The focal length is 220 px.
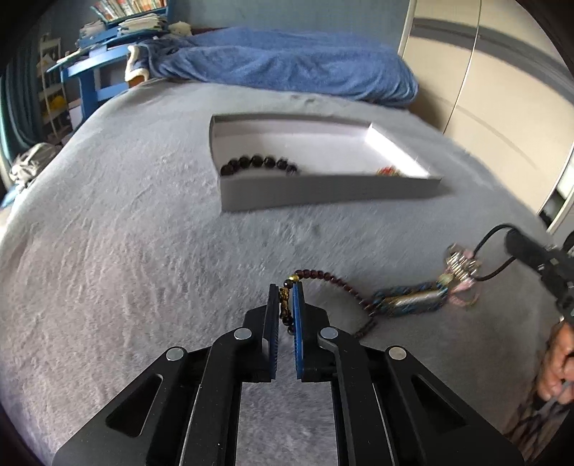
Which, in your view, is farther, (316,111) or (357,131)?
(316,111)

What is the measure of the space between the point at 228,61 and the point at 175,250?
3.145 ft

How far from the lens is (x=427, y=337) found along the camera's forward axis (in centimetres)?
12.8

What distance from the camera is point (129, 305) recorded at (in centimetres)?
11.5

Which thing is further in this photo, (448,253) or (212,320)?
(448,253)

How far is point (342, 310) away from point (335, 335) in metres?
0.067

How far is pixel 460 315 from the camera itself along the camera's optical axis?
0.466ft

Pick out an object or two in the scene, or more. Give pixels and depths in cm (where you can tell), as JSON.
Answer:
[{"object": "dark red bead bracelet", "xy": [337, 283]}, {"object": "thin black hair band", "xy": [492, 251]}, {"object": "grey bed", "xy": [126, 251], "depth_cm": 14.3}]

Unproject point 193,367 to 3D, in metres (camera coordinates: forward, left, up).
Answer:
(0.065, 0.034, -0.048)

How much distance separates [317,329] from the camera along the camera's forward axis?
0.084 meters

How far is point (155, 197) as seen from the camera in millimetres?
191

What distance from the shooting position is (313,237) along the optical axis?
184 mm

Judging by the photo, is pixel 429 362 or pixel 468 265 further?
pixel 468 265

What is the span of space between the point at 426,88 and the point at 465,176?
1478 millimetres

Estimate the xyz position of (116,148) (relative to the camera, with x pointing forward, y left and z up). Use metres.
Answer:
(0.254, 0.273, 0.142)

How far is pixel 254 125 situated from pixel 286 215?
196 millimetres

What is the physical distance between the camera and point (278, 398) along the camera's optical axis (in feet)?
0.312

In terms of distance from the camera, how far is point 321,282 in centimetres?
15.4
